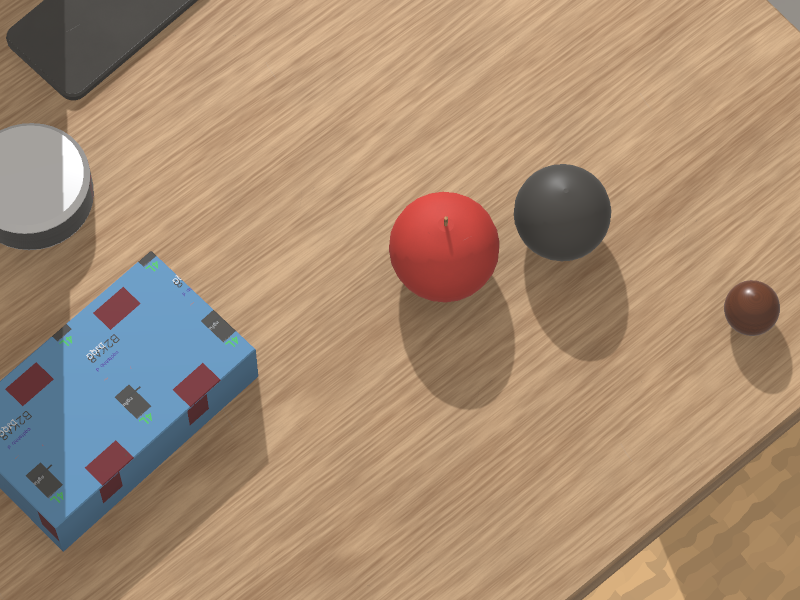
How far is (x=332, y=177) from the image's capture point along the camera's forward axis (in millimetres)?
1781

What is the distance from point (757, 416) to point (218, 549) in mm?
373

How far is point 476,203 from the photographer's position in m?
1.713

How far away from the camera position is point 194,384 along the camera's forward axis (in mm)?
1663

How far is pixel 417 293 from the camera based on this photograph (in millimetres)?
1712

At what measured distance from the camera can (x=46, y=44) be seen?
181.3 cm

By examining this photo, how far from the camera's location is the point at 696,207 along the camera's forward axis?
1.775 metres

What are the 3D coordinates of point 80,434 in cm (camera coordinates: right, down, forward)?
(-20.8, 8.7, 164.8)

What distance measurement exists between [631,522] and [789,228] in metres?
0.247

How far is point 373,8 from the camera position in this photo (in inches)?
72.36

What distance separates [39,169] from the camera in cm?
174.1

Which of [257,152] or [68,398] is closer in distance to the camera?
[68,398]

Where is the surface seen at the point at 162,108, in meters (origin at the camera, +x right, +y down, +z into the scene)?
(-0.169, -0.136, 1.802)

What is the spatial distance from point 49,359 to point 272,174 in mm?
221

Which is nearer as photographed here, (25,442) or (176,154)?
(25,442)

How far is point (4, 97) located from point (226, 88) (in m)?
0.158
